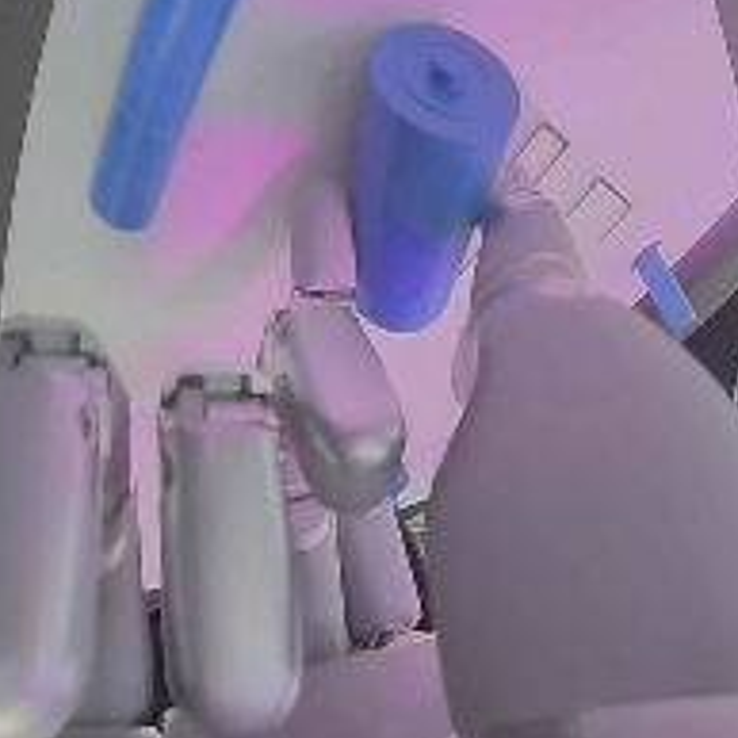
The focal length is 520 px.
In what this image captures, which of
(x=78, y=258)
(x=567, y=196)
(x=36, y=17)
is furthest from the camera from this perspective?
(x=567, y=196)

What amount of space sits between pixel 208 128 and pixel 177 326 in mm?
57

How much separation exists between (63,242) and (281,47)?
0.196ft

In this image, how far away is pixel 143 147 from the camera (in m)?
0.082

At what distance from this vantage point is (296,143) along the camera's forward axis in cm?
11.5

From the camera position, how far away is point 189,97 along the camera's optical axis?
7.9 centimetres

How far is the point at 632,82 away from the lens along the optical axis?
149 millimetres

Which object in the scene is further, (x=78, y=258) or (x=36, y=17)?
(x=78, y=258)

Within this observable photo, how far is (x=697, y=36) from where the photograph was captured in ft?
0.474

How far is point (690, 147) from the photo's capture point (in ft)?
0.664

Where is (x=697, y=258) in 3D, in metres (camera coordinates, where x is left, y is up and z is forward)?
(-0.269, 0.072, 0.363)

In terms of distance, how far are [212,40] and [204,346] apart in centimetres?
9.5

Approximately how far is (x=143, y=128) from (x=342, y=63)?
45 mm

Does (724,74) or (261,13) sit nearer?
(261,13)

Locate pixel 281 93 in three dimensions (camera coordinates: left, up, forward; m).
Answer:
(0.019, 0.047, 0.103)

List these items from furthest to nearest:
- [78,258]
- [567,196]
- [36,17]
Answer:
[567,196], [78,258], [36,17]

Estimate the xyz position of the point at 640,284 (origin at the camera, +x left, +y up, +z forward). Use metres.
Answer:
(-0.181, 0.044, 0.312)

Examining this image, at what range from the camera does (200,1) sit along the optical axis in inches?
2.65

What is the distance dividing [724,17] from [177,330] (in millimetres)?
209

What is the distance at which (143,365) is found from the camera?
150 mm

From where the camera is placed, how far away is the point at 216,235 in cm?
12.5

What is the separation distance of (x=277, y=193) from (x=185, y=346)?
0.053m
